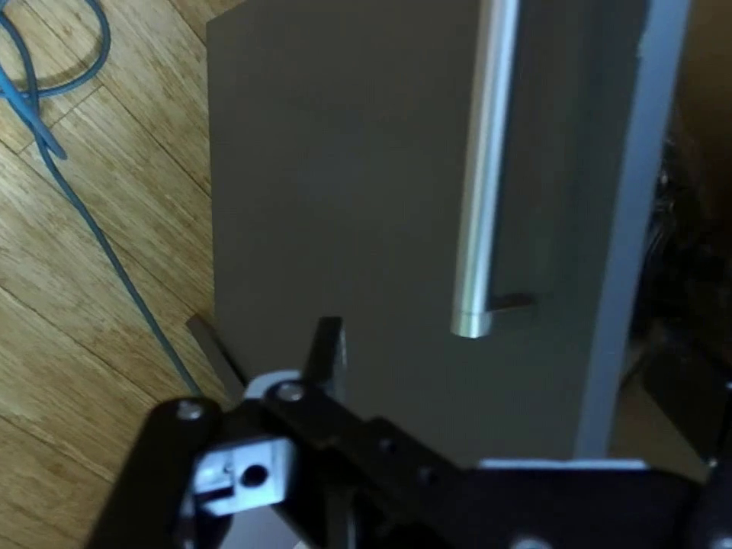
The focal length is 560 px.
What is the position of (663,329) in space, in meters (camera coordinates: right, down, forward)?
(0.080, 0.015, 0.147)

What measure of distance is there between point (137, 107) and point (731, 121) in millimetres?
884

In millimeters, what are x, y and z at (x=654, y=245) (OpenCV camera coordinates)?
(474, -47, 902)

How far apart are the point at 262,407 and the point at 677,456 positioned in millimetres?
980

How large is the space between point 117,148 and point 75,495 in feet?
1.731

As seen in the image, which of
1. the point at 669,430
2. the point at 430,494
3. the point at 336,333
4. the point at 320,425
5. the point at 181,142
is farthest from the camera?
the point at 669,430

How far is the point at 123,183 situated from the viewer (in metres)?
0.786

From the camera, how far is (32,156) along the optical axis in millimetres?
730

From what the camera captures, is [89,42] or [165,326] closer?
[89,42]

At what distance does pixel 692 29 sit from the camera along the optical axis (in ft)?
2.612

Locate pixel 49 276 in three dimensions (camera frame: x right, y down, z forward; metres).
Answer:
(-0.427, 0.003, 0.775)

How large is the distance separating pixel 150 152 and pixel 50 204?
0.144m

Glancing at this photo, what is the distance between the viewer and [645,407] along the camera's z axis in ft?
3.183

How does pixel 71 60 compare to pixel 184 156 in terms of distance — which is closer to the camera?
pixel 71 60

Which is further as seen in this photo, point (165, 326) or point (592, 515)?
point (165, 326)

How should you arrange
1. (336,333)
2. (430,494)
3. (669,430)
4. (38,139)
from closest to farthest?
(430,494), (336,333), (38,139), (669,430)

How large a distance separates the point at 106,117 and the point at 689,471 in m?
1.010

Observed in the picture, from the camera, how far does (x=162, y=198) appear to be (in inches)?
32.09

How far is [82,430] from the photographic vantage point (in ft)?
2.784

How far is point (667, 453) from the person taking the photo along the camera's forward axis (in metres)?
0.905

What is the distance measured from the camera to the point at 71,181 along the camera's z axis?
75.7 centimetres

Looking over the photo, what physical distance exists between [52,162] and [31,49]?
0.136 m

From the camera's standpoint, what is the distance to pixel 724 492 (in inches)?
3.05
